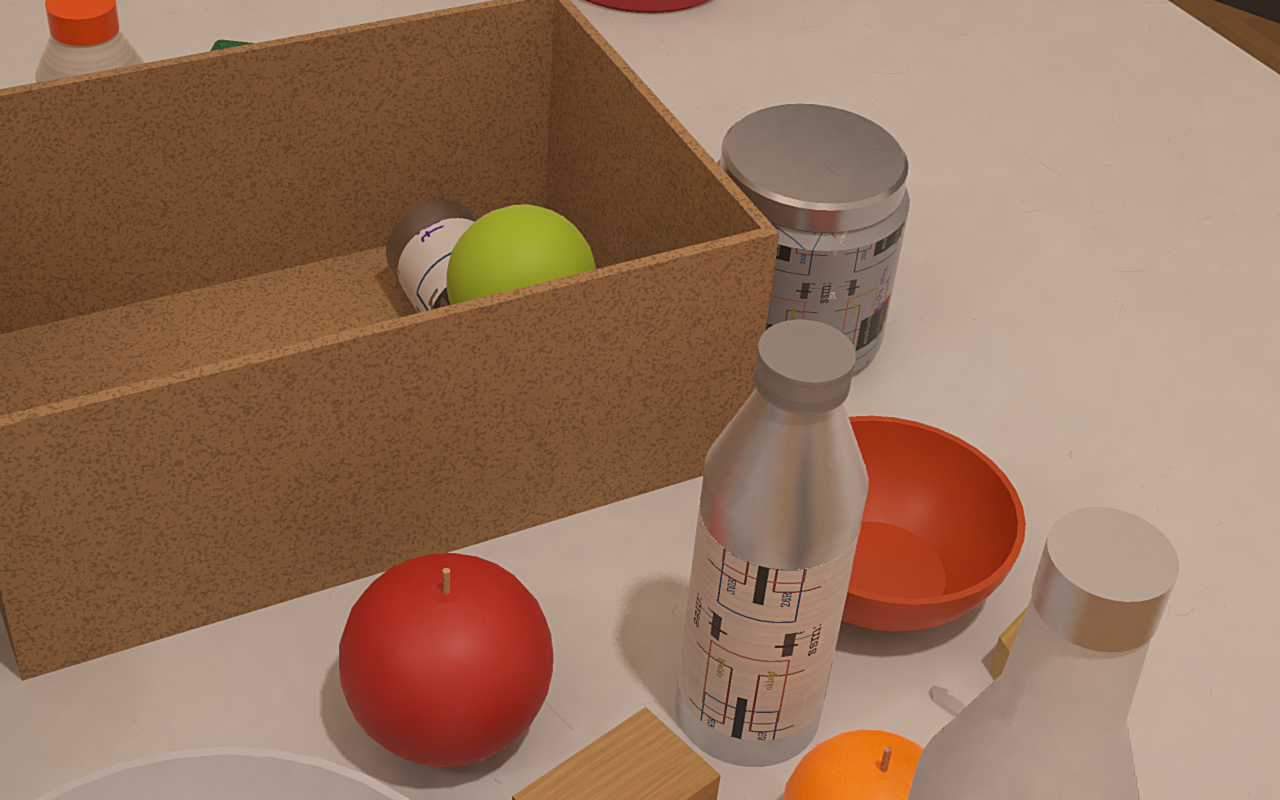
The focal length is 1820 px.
<question>What's the distance to the bottle at <773, 553> from the camera position?
A. 57.8 cm B. 12.0 cm C. 126.7 cm D. 26.3 cm</question>
<answer>A. 57.8 cm</answer>
<question>Where along the depth axis is the bowl at <928, 527>, counting from the camera?
A. 200.6 cm B. 121.5 cm C. 73.6 cm D. 331.2 cm</question>
<answer>C. 73.6 cm</answer>
<question>Seen from the camera, which is farther off, the jar at <826, 213> or the spot at <26, 5>?
A. the jar at <826, 213> B. the spot at <26, 5></question>
<answer>B. the spot at <26, 5></answer>
<question>I want to know how far the spot at <756, 514> is from the camera.
A. 26.9 cm B. 57.1 cm</question>
<answer>B. 57.1 cm</answer>
